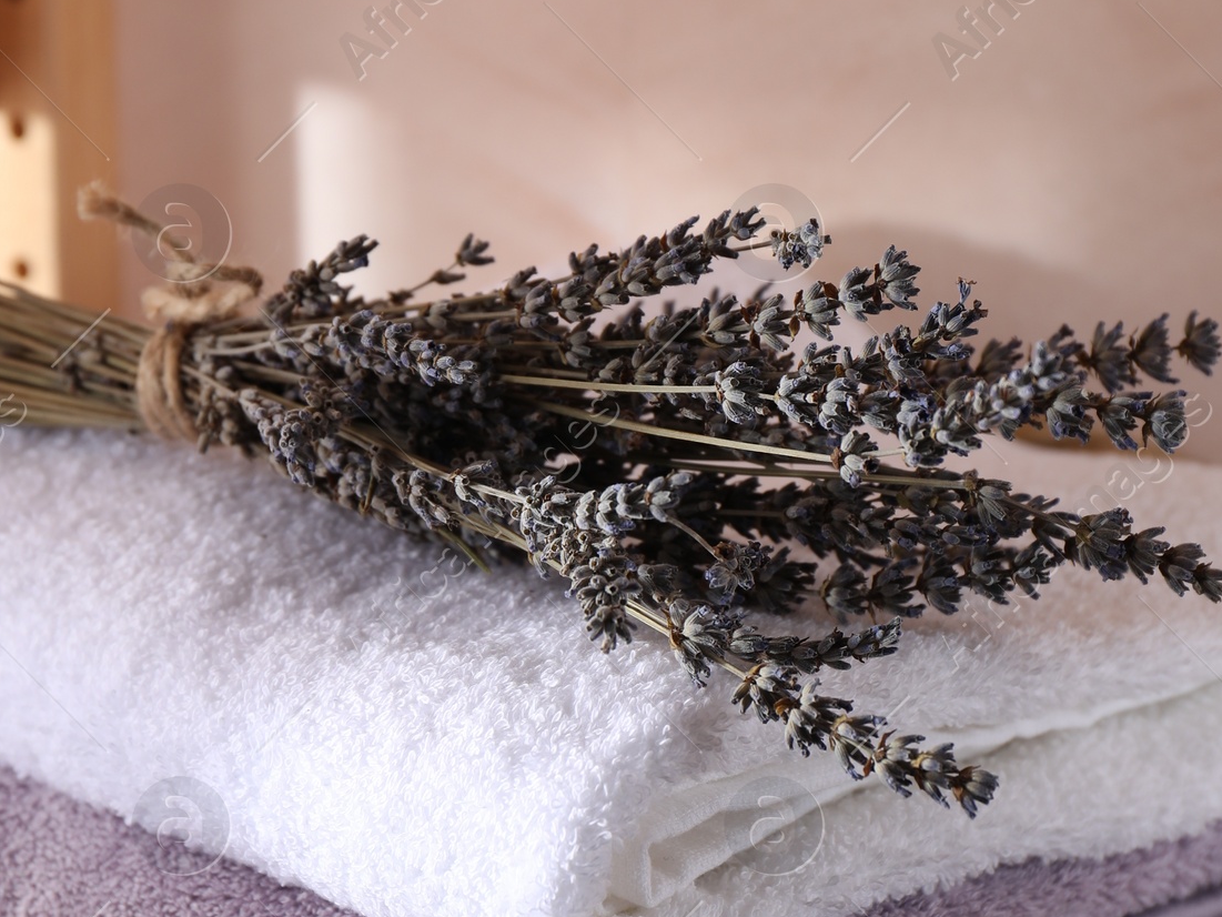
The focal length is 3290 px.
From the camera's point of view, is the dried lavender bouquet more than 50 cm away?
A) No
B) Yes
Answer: B
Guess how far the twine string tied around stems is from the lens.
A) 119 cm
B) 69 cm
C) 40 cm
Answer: B
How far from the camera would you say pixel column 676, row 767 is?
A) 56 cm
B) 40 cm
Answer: A
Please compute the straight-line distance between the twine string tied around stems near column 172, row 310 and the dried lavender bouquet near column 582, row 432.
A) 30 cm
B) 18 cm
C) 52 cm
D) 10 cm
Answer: D
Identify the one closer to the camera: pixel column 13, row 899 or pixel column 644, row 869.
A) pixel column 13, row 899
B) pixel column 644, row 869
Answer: B
